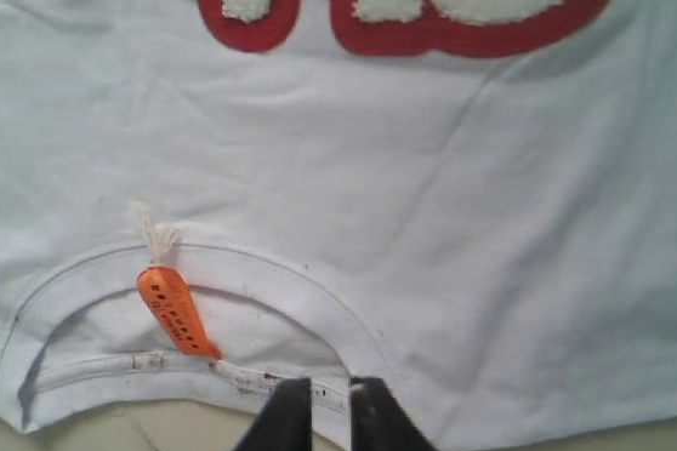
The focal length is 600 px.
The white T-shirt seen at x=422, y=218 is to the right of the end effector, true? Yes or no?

yes

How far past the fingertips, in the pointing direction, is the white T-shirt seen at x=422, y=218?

0.121m

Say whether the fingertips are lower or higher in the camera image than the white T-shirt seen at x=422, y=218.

lower

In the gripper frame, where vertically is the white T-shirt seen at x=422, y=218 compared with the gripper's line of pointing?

0.007m up

